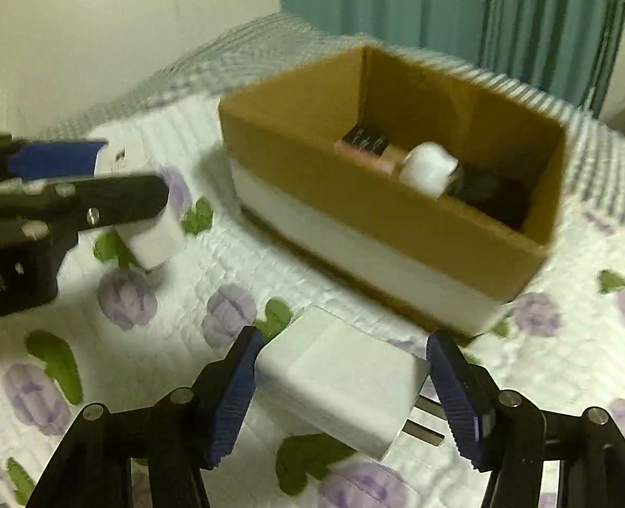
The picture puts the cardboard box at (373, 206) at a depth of 0.158 m.
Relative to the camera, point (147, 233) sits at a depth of 0.136 m.
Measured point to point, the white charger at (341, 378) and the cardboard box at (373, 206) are 0.092 m apart.
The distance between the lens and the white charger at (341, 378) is 0.095 m.
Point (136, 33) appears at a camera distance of 0.585 m.
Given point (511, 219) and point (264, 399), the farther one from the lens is point (511, 219).
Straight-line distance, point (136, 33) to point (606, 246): 0.995 m.
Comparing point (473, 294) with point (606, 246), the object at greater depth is point (606, 246).
